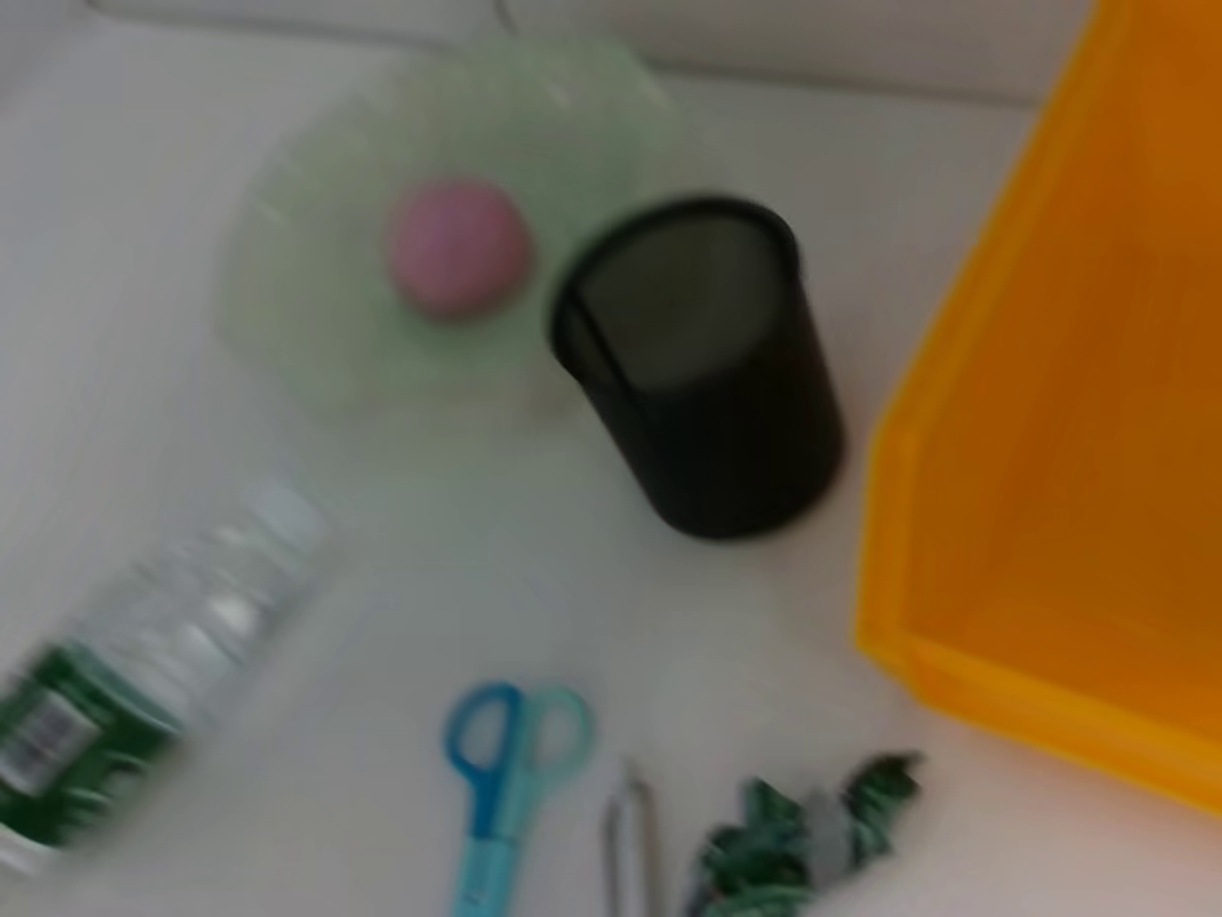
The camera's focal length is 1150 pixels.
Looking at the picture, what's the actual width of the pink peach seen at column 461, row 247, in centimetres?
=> 6 cm
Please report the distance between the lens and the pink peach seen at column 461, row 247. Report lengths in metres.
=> 0.49 m
